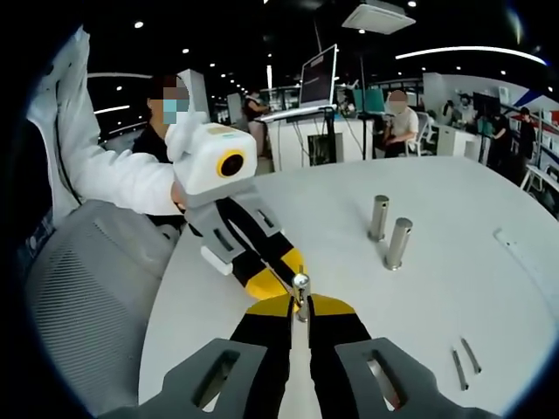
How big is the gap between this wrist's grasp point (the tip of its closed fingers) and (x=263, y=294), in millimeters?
27

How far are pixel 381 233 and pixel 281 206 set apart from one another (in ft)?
0.626

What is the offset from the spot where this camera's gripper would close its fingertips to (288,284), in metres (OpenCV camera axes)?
(-0.006, -0.001, 0.029)

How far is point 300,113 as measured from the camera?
1.727 ft

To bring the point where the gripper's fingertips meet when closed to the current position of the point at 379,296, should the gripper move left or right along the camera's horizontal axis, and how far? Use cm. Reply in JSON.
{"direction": "right", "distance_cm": 9.1}

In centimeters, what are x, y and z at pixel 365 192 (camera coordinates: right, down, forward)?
(15.7, -4.6, 36.6)

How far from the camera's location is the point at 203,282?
8.40 inches

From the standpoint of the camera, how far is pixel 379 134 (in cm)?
198.9

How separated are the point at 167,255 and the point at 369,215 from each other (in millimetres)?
355

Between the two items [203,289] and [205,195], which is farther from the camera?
[203,289]

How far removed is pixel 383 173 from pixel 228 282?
444mm

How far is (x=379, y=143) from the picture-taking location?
1.993 metres

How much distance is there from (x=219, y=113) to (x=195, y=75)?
137.0 cm

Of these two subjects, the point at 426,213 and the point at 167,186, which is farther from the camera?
the point at 426,213

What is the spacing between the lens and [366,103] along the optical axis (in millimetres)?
1421

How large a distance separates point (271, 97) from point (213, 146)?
503.2cm

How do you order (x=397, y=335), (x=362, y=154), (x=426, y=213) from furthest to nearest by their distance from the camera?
1. (x=362, y=154)
2. (x=426, y=213)
3. (x=397, y=335)

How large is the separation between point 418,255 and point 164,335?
0.333 metres

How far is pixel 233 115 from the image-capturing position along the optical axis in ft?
14.233

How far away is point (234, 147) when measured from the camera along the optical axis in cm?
13.4

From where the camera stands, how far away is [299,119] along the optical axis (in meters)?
0.618

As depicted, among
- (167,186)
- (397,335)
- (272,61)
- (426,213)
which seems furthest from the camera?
(272,61)

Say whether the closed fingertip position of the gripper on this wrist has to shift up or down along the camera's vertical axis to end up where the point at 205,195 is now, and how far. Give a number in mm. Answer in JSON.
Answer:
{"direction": "up", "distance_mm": 78}

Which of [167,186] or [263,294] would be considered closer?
[263,294]

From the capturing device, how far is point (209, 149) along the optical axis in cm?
12.3

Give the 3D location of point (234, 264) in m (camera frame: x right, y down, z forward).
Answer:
(-0.045, 0.041, 0.143)

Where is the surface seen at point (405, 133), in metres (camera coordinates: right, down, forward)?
(1.320, -0.920, 1.688)
